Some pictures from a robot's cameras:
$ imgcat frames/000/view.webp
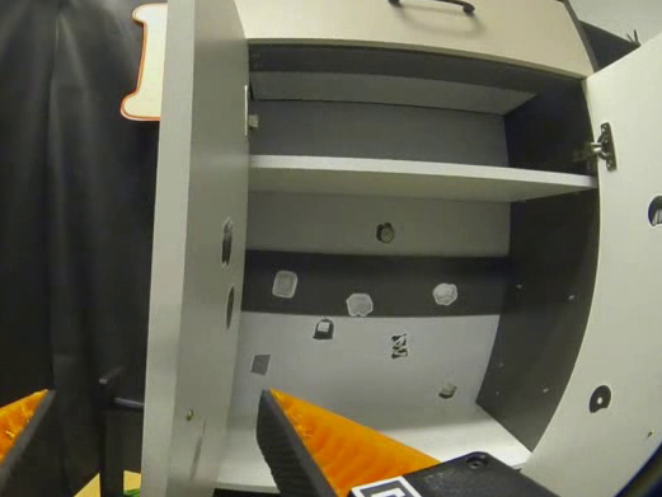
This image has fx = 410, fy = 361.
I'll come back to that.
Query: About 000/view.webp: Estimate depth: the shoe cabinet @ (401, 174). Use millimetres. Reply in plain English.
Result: Roughly 422 millimetres from the viewpoint.
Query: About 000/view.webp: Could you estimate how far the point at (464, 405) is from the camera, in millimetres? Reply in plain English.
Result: Somewhere near 740 millimetres.
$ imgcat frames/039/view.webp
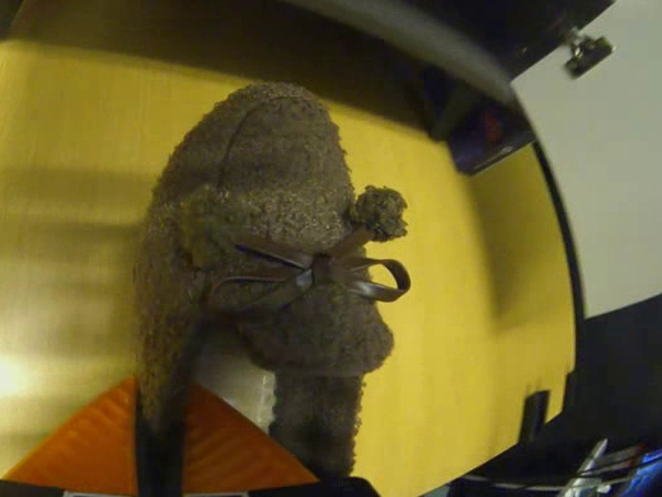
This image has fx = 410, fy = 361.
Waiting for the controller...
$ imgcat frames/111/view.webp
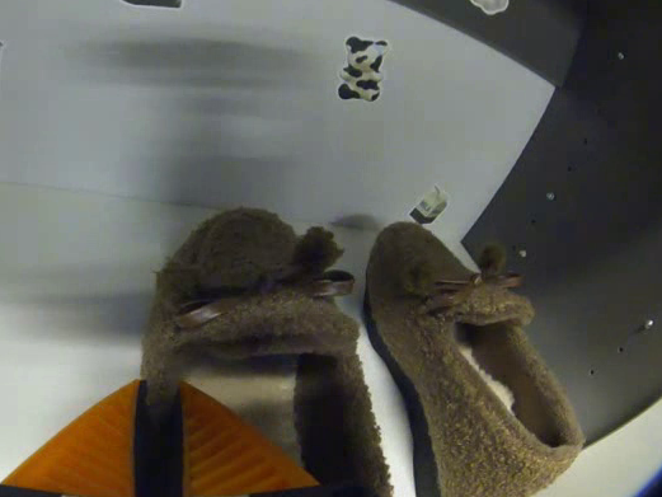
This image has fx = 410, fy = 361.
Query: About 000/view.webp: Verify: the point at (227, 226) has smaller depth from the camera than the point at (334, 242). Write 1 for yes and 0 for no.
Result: 1
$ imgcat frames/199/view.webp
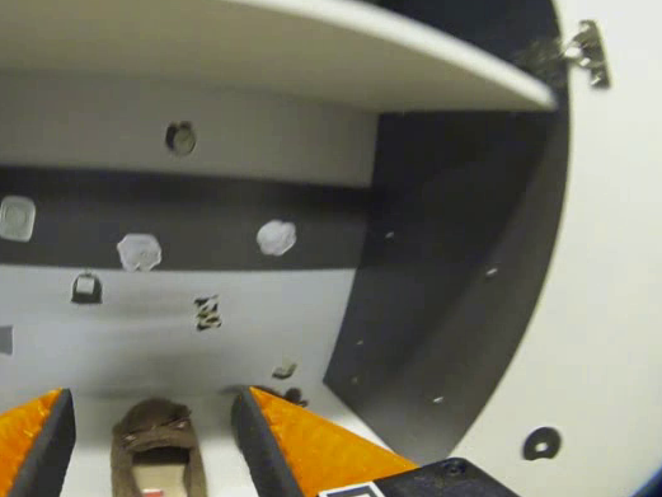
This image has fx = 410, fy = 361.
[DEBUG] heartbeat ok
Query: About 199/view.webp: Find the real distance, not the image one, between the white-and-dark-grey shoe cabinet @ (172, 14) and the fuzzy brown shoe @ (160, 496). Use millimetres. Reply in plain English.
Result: Looks like 376 millimetres.
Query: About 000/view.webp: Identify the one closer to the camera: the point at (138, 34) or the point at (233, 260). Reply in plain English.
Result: Looks like the point at (233, 260).
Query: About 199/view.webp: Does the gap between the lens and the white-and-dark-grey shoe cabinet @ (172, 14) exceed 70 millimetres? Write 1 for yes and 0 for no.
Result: 1
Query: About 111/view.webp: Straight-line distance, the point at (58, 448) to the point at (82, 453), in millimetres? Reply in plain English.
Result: roughly 6 millimetres
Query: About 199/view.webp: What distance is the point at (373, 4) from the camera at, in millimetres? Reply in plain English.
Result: I'd estimate 464 millimetres.
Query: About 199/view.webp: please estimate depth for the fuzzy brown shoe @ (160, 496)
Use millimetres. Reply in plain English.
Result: That's 253 millimetres.
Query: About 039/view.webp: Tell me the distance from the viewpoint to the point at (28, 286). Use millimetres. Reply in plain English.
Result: Its depth is about 139 millimetres.
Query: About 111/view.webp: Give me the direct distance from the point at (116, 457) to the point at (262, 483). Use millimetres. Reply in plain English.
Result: It comes to 36 millimetres.
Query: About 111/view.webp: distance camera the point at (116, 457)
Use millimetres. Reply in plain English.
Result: That's 77 millimetres.
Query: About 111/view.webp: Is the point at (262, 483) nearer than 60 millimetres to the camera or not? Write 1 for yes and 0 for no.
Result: 0
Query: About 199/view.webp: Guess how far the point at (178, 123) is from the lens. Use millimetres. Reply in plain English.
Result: It's about 360 millimetres away.
